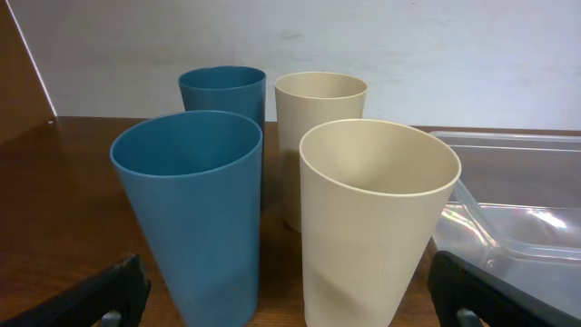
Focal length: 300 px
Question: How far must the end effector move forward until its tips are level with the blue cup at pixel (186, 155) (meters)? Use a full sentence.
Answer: Ignoring sideways offset, the blue cup at pixel (186, 155) is ahead of the fingertips along the tool axis by 0.138 m.

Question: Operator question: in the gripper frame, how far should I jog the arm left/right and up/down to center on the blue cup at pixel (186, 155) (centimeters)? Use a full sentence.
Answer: Aligning the claw with the blue cup at pixel (186, 155) in the tool frame takes 8.1 cm to the left and 2.3 cm down.

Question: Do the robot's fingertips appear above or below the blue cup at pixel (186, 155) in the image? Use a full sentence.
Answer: The robot's fingertips appear below the blue cup at pixel (186, 155) in the image.

